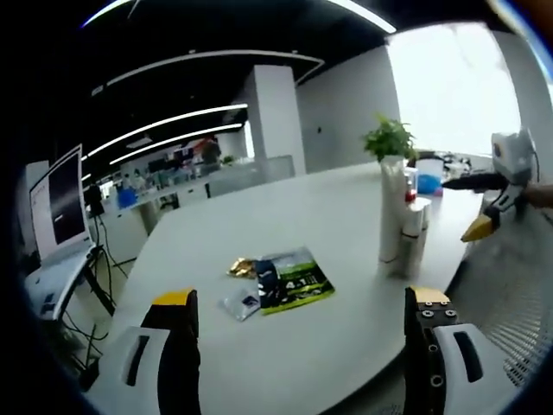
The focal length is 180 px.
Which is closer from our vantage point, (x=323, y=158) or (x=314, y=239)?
(x=314, y=239)

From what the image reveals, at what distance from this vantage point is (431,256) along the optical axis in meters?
0.28

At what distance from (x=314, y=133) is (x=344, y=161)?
2.669ft

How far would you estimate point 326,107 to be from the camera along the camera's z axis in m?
2.79

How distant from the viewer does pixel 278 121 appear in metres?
2.59

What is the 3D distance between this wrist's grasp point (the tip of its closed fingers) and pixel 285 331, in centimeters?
13.1

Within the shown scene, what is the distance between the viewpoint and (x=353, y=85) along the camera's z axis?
2.20 m

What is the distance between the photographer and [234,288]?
29.5 cm

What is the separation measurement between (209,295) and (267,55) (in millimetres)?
3103

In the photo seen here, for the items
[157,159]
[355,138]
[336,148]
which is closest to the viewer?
[355,138]

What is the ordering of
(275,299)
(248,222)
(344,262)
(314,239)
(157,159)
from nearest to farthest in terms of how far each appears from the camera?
(275,299) < (344,262) < (314,239) < (248,222) < (157,159)

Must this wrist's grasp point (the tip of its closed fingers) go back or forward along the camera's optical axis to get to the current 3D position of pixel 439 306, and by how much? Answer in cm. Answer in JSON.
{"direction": "back", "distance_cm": 6.0}

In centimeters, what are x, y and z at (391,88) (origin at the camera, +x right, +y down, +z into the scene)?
(128.0, -163.7, 176.5)

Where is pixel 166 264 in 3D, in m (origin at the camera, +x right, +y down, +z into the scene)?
(-0.342, 0.137, 0.384)

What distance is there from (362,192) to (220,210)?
619mm

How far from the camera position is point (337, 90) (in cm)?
246.1

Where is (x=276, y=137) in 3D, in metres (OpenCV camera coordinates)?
(-0.281, -1.152, 2.669)

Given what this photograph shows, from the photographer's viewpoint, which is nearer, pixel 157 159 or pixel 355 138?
pixel 355 138

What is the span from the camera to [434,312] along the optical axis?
6.1cm

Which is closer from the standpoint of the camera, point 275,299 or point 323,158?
point 275,299

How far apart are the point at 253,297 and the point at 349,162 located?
115.01 inches

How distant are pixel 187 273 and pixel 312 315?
29.3 cm

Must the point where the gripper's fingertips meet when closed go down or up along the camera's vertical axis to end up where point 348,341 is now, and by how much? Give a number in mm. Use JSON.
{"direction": "down", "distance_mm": 104}

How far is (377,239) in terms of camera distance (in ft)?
1.24

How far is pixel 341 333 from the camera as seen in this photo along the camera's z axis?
186 millimetres

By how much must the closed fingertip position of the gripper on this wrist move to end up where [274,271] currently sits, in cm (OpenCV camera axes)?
(-3.6, 5.8, 20.1)

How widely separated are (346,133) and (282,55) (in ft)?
5.40
